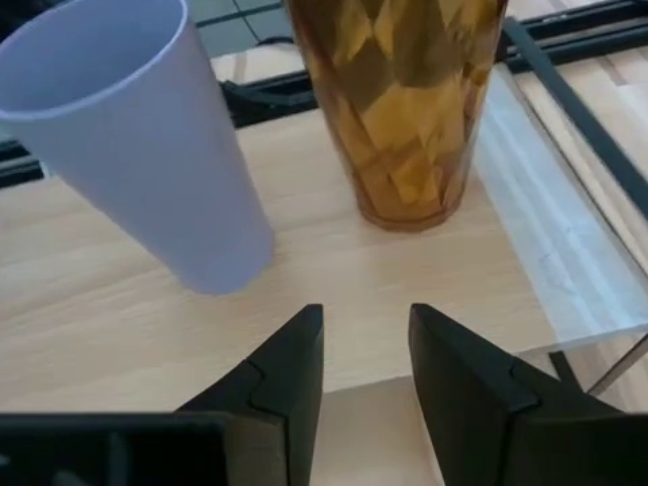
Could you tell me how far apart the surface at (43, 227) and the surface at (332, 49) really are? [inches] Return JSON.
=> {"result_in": 9.9}
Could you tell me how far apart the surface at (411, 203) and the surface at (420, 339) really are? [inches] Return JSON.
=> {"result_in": 5.3}
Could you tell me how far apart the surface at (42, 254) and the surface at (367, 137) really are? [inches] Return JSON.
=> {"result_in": 9.2}
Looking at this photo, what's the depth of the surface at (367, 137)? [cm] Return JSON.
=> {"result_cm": 18.8}
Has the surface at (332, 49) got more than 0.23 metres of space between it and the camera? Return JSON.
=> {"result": false}
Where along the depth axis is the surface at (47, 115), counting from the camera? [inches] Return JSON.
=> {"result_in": 5.3}
